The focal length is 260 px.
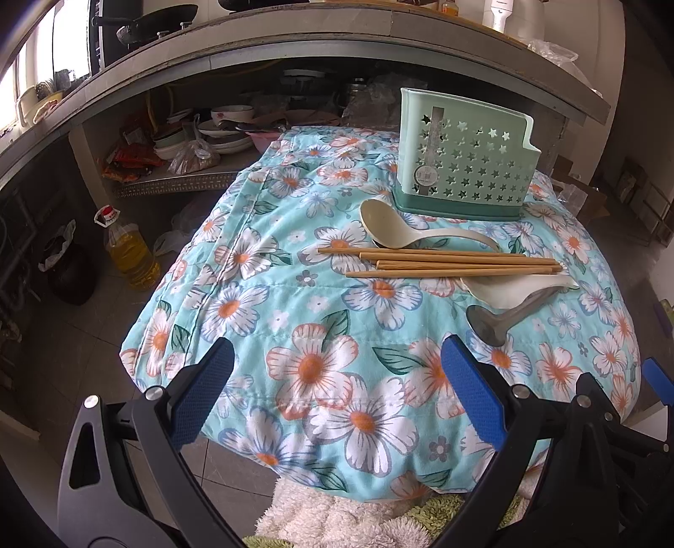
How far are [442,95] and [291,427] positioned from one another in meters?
0.31

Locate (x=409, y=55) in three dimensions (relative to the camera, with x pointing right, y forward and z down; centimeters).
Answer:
(13.9, 36.6, -41.9)

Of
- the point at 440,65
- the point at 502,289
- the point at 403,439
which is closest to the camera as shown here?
the point at 403,439

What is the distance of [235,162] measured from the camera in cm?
66.8

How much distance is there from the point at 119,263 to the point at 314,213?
859 mm

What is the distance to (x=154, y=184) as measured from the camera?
646mm

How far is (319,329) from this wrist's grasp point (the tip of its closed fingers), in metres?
0.07

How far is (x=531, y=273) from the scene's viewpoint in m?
0.22

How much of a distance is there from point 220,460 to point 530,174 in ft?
2.94

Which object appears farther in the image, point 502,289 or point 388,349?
point 502,289

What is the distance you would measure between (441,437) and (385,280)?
0.459ft

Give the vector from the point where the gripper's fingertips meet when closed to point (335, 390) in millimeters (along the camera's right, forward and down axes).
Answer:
(-2, 31, 48)

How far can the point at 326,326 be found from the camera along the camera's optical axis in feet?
0.64

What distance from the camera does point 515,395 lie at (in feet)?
0.20

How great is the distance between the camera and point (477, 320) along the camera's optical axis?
7.05 inches

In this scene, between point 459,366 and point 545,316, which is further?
point 545,316

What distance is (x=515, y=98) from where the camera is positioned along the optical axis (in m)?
0.44

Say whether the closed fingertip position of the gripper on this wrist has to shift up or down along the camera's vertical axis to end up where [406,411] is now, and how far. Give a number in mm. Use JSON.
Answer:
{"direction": "down", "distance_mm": 60}

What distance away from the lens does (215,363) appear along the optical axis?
90 millimetres

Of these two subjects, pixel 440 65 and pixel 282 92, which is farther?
pixel 282 92

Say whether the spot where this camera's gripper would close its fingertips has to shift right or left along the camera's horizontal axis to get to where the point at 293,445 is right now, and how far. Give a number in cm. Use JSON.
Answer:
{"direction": "left", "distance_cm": 2.9}

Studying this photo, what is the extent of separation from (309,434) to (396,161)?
35.7 centimetres

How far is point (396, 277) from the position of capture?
227 millimetres

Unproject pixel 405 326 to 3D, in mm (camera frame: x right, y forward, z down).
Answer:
(53, 197, 46)

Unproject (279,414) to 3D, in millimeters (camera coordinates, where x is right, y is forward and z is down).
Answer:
(-40, 151, 98)

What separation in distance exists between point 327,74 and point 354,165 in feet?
2.11

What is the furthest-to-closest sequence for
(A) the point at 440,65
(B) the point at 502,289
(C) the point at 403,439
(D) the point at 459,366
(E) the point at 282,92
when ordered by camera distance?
(E) the point at 282,92
(A) the point at 440,65
(B) the point at 502,289
(C) the point at 403,439
(D) the point at 459,366
